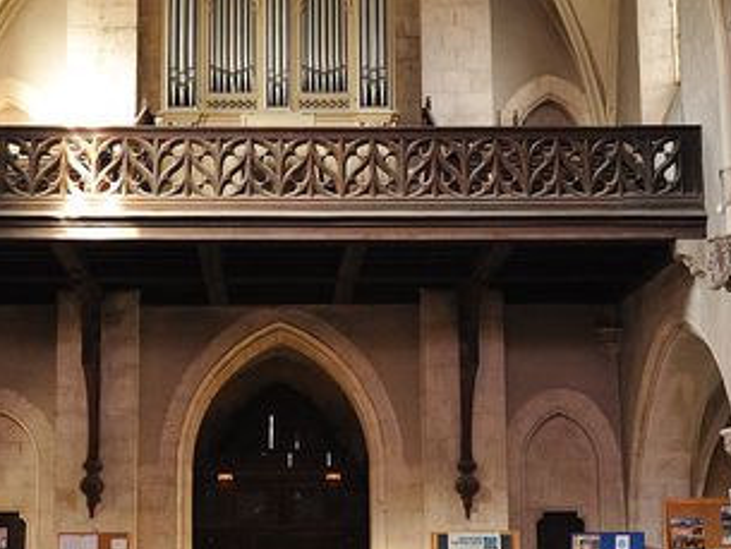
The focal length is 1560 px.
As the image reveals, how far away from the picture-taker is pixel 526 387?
67.8 ft

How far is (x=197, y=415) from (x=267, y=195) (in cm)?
523

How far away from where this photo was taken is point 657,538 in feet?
64.9

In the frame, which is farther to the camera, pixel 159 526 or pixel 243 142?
pixel 159 526

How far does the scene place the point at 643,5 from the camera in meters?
18.7

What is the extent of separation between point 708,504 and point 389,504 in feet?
16.6

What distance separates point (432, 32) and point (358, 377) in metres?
4.57

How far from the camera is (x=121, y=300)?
20.2 m

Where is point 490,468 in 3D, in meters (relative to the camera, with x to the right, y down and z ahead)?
(1.58, 2.47, 19.94)

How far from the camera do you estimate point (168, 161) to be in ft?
52.9

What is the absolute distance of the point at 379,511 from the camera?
20156mm

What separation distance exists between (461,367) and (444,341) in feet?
1.66

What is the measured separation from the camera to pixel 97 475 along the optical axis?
1966 centimetres

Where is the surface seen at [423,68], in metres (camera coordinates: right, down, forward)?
(0.73, -2.64, 20.05)

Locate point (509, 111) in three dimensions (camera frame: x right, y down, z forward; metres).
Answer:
(1.91, -2.17, 20.94)

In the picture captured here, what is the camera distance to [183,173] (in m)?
16.1

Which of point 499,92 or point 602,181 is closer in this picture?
point 602,181

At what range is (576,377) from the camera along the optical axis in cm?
2076

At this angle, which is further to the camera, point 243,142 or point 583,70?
point 583,70

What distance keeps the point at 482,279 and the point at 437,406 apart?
6.72 feet

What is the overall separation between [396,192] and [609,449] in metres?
6.12
